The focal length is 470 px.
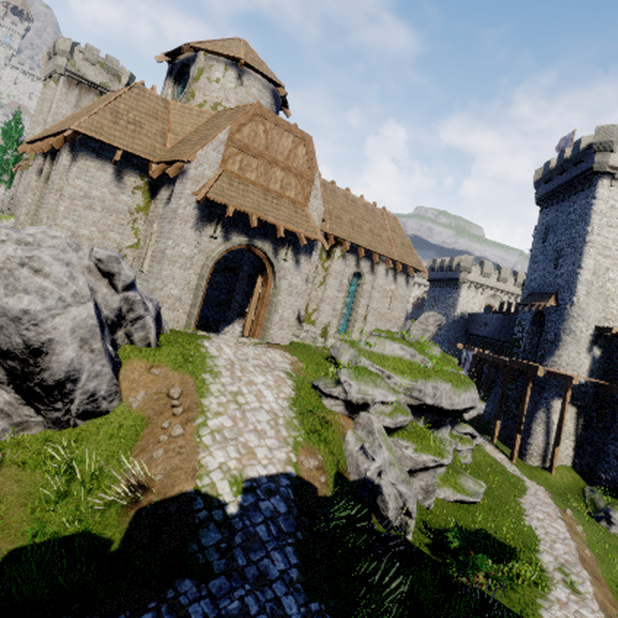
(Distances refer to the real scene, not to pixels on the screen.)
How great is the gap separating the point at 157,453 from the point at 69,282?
15.0 ft

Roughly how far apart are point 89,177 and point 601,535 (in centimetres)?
2590

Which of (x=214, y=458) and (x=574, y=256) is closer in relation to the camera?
(x=214, y=458)

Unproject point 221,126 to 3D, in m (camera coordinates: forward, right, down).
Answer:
(17.79, -3.28, -7.01)

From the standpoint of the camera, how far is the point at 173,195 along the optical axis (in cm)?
1755

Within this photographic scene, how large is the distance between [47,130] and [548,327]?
106 feet

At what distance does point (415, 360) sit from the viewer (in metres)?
19.0

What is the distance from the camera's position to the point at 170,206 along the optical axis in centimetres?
1753

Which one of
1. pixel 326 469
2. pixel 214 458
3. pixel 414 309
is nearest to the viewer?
pixel 214 458

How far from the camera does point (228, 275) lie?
28.4 meters

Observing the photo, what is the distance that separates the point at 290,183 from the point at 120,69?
4756cm

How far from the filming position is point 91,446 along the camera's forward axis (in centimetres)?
1298

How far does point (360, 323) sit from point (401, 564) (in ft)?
56.1

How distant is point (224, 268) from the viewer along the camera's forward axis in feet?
91.8

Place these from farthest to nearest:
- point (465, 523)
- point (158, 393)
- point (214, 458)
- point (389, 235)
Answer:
point (389, 235), point (465, 523), point (158, 393), point (214, 458)

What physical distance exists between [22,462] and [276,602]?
7582mm

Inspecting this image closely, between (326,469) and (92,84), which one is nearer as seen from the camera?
(326,469)

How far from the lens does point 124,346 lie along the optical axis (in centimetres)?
1513

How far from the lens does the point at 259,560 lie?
31.5 feet

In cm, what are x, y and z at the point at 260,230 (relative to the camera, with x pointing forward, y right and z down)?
(1919, -189, -327)

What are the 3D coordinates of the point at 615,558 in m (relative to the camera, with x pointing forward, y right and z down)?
(18.01, 12.10, 9.79)

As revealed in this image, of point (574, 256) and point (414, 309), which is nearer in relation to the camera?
point (574, 256)

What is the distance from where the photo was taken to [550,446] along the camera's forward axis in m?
28.1
